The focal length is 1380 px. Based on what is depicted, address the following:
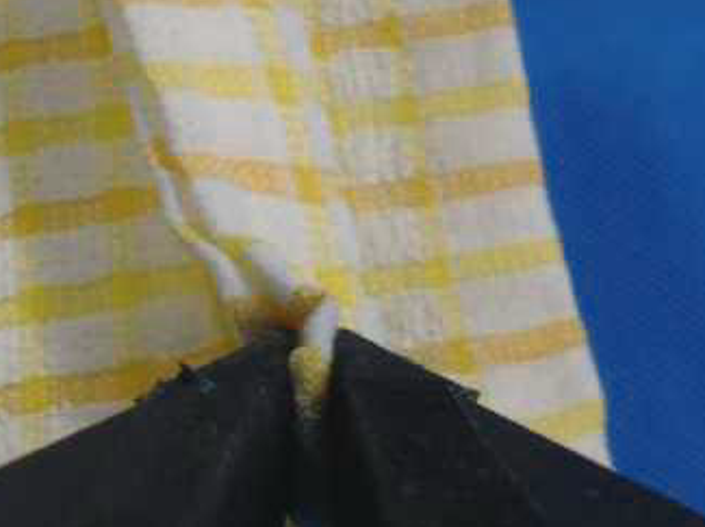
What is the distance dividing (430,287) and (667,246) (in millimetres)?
49

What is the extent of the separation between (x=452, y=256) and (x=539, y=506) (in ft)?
0.28

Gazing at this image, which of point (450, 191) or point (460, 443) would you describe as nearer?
point (460, 443)

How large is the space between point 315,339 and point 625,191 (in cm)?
9.0

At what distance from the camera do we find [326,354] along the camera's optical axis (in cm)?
14.3

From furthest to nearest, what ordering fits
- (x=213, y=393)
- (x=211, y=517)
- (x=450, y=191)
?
1. (x=450, y=191)
2. (x=213, y=393)
3. (x=211, y=517)

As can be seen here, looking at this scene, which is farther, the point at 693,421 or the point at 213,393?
the point at 693,421

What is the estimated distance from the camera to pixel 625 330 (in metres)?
0.21

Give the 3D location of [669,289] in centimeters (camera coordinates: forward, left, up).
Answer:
(21.3, -4.8, -0.4)

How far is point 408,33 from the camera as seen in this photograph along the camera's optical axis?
7.74 inches

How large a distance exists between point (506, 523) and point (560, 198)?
0.401ft

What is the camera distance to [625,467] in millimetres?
203

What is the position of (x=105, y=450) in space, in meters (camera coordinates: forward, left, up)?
(0.109, 0.020, -0.015)

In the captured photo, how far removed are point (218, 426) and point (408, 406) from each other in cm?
1.9

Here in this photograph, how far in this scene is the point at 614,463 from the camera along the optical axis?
0.666 feet

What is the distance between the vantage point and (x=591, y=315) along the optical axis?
8.27 inches

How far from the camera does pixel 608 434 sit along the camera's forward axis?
0.669 feet

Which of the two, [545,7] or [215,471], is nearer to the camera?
[215,471]

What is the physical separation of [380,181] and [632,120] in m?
0.05

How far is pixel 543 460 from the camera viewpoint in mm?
111

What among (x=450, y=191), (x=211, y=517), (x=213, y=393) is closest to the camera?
(x=211, y=517)

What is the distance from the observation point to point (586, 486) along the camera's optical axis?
0.10 metres

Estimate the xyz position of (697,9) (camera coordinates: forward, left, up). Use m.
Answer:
(0.229, -0.056, 0.041)
